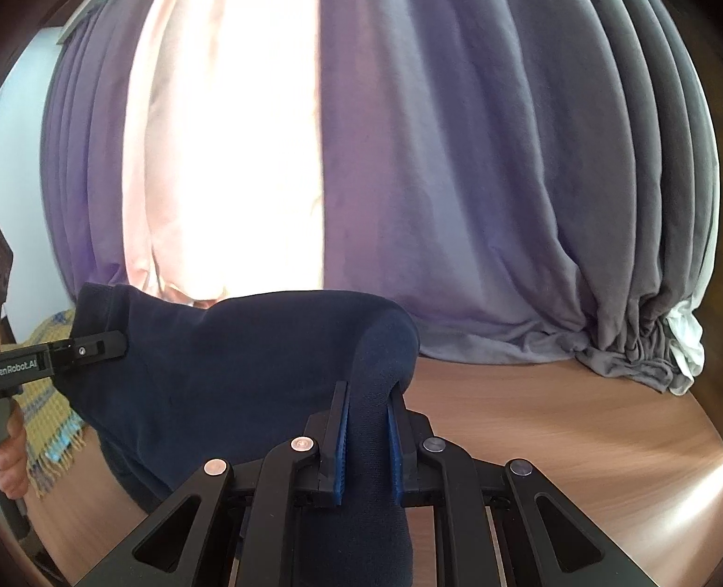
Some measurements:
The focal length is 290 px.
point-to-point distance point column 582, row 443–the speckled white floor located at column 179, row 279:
speckled white floor not visible
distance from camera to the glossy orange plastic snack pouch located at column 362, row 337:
not found
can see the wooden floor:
YES
